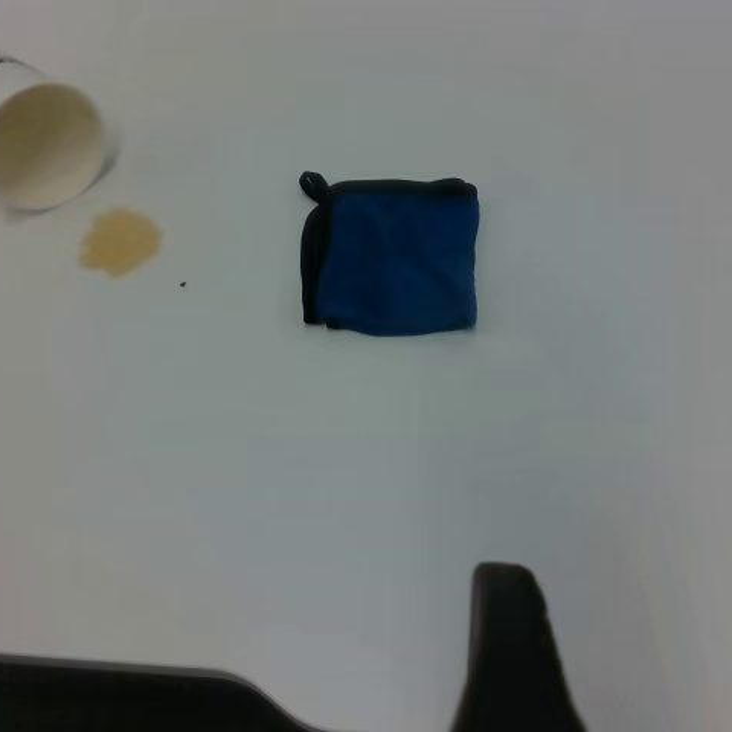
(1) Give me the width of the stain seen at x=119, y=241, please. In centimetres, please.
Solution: Probably around 4.9 cm.
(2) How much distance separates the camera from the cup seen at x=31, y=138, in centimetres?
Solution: Looks like 61.4 cm.
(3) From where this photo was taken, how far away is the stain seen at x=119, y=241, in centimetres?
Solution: Roughly 60.9 cm from the viewpoint.
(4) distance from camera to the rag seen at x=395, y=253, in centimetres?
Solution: Looks like 57.8 cm.
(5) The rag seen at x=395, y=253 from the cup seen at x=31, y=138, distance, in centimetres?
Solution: That's roughly 25.3 cm.
